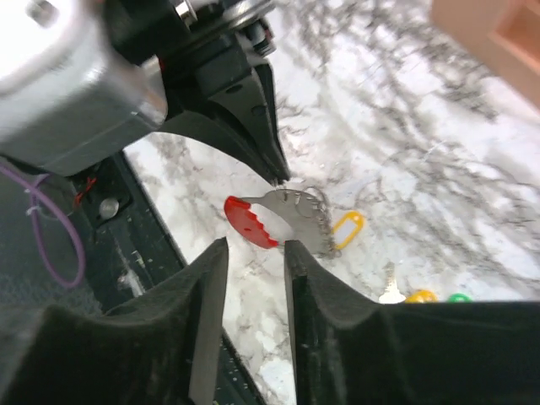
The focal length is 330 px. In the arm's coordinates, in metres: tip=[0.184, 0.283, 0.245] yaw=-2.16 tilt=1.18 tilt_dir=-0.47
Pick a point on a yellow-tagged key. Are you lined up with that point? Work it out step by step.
Yellow-tagged key: pixel (349, 225)
Going straight down, the gripper lands at: (320, 276)
Offset right in the picture ≈ 0.036 m
Offset up in the picture ≈ 0.054 m
Picture right, in the arm's axes = (cos(yaw), sin(yaw)) = (cos(-2.16), sin(-2.16)) = (-0.556, -0.831)
Picture up, in the arm's axes = (-sin(yaw), cos(yaw)) = (0.831, -0.556)
Move = offset right × picture right + offset up × picture up = 0.036 × (-0.556, -0.831) + 0.054 × (0.831, -0.556) = (0.025, -0.060) m
Goal = tip + move = (0.184, 0.283) + (0.025, -0.060) = (0.209, 0.223) m
Length of the move = √(0.025² + (-0.060)²) = 0.065 m
Lined up (within 0.02 m)? 0.065 ≥ 0.02, so no
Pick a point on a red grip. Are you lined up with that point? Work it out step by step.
Red grip: pixel (245, 221)
Going straight down, the gripper lands at: (320, 276)
Offset right in the picture ≈ -0.051 m
Offset up in the picture ≈ 0.043 m
Picture right, in the arm's axes = (cos(yaw), sin(yaw)) = (cos(-2.16), sin(-2.16)) = (-0.556, -0.831)
Picture up, in the arm's axes = (-sin(yaw), cos(yaw)) = (0.831, -0.556)
Move = offset right × picture right + offset up × picture up = -0.051 × (-0.556, -0.831) + 0.043 × (0.831, -0.556) = (0.064, 0.018) m
Goal = tip + move = (0.184, 0.283) + (0.064, 0.018) = (0.248, 0.301) m
Length of the move = √(0.064² + 0.018²) = 0.066 m
Lined up (within 0.02 m)? 0.066 ≥ 0.02, so no
